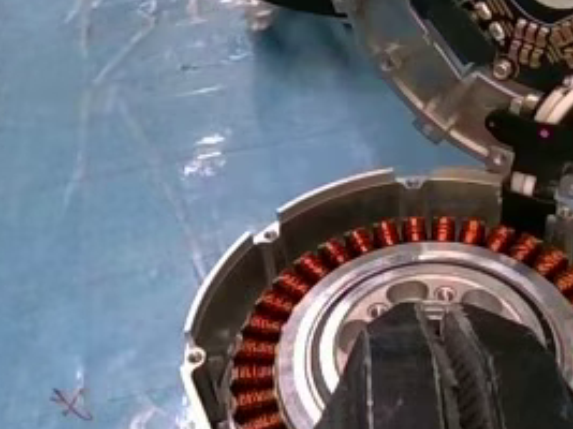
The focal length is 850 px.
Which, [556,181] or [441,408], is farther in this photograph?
[556,181]

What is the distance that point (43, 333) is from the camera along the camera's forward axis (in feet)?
0.692

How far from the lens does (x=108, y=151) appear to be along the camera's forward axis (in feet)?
0.852

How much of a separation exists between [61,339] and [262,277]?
5.9 centimetres

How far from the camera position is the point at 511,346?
8.1cm

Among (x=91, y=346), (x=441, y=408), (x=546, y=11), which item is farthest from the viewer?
(x=91, y=346)

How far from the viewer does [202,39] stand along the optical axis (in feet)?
0.981

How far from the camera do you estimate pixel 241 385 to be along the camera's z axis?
6.39 inches

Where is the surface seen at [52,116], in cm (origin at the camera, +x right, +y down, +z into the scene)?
(-7.4, -3.1, 27.6)

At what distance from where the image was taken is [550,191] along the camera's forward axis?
17.7 cm

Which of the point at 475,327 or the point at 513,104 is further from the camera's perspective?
the point at 513,104

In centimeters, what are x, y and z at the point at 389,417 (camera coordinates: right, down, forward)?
(0.9, 1.8, 7.2)

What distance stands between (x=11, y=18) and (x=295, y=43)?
0.113m

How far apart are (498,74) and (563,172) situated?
0.024 metres

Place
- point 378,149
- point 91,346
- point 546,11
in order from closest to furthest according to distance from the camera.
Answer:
point 546,11 → point 91,346 → point 378,149

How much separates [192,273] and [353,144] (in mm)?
63

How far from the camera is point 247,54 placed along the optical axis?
28.9 cm

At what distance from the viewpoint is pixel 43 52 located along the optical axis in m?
0.305

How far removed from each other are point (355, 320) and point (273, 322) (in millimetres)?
17

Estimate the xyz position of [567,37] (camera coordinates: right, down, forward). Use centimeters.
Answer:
(5.3, -3.4, 15.9)

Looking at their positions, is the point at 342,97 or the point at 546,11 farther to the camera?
the point at 342,97

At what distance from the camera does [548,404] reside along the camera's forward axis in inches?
2.84

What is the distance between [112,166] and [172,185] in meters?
0.022
